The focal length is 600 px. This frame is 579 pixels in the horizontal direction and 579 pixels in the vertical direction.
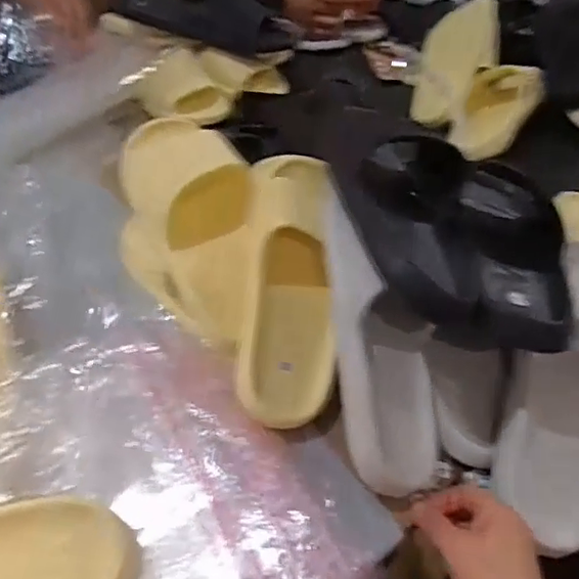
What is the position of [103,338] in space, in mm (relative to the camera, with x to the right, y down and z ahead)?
(-144, 38, 469)

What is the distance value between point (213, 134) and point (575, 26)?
1.989ft

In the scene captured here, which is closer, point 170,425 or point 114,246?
point 170,425

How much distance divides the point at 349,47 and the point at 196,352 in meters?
0.79

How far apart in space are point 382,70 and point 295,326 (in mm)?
704

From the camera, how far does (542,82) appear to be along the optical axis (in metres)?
0.90

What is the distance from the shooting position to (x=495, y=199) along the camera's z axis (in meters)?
0.57

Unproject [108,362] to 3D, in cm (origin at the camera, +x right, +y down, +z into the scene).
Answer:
(-14.0, 5.7, 46.9)

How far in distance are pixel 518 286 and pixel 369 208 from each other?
0.420 feet

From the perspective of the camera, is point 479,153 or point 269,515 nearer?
point 269,515

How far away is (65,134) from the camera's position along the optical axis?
2.661 feet

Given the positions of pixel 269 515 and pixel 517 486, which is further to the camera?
pixel 517 486

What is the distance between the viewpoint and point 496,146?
84.8 cm

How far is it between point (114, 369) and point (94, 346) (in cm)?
2.4

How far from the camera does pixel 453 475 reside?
0.48 metres

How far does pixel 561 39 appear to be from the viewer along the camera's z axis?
0.89 meters

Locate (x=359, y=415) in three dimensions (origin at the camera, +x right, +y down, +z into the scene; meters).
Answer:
(0.051, 0.092, 0.438)

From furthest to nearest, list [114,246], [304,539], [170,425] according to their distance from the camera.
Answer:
[114,246]
[170,425]
[304,539]

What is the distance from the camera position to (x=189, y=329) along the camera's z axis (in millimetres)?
511

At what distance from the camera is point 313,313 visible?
1.621ft

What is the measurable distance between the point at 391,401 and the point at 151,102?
1.953 ft

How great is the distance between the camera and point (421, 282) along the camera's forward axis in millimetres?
396

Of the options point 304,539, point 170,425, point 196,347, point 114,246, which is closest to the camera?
point 304,539
